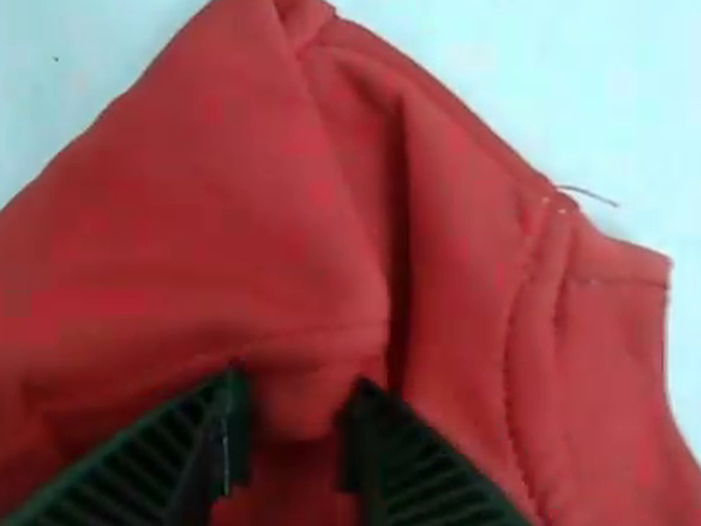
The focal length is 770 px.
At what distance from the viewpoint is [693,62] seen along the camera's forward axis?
0.445 ft

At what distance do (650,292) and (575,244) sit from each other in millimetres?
15

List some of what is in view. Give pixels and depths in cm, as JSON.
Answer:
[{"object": "red shirt", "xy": [244, 223], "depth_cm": 13.4}]

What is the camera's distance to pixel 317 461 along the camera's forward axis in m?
0.134

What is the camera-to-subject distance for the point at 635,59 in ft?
0.448

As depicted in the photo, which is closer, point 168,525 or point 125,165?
point 168,525

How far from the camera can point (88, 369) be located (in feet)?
0.438

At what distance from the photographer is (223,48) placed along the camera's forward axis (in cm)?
14.0

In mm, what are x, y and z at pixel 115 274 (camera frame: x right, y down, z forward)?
(-42, 2, 136)

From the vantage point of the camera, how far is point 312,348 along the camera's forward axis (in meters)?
0.131

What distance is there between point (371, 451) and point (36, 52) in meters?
0.101

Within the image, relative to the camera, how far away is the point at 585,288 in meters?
0.131

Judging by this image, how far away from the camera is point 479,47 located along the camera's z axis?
13.9 cm

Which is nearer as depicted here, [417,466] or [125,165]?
[417,466]

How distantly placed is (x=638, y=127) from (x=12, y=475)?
4.96 inches

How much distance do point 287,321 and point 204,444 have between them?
0.090 ft

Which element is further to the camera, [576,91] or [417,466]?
[576,91]

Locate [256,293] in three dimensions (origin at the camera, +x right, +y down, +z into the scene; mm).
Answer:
(-16, 5, 133)
